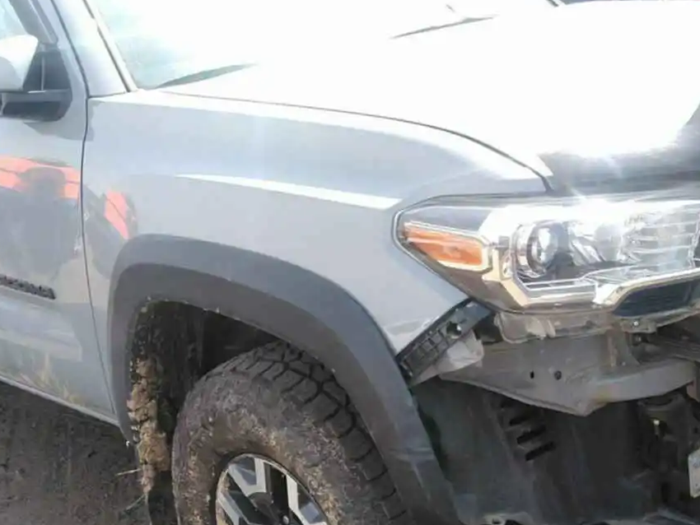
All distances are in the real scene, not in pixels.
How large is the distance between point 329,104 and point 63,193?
36.4 inches

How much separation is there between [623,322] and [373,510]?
2.20 feet

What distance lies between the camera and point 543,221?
7.10 feet

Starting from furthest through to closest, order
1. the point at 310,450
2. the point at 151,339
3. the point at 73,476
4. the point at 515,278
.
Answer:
the point at 73,476 → the point at 151,339 → the point at 310,450 → the point at 515,278

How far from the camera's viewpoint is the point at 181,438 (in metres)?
2.91

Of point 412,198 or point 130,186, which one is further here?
point 130,186

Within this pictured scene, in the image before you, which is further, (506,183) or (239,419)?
(239,419)

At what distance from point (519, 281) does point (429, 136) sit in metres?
0.37

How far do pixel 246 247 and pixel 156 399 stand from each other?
0.71 metres

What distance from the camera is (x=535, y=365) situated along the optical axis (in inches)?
89.8

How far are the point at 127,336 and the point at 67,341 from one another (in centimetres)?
43

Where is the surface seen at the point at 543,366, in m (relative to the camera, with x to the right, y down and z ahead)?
(0.37, 0.20, 2.28)

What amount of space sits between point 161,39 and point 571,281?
1.52m

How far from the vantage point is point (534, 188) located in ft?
7.19

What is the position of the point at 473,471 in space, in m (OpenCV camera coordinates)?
(0.24, 0.42, 2.38)

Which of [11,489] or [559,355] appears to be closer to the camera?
[559,355]

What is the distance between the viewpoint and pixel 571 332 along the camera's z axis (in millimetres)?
2195

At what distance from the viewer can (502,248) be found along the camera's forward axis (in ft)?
7.07

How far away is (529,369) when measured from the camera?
2.28 m

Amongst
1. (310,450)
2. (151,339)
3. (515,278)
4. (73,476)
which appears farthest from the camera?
(73,476)

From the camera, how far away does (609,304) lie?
2.14m

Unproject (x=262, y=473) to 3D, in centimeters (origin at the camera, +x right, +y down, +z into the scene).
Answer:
(-20, 49, 278)

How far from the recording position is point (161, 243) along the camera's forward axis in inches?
110
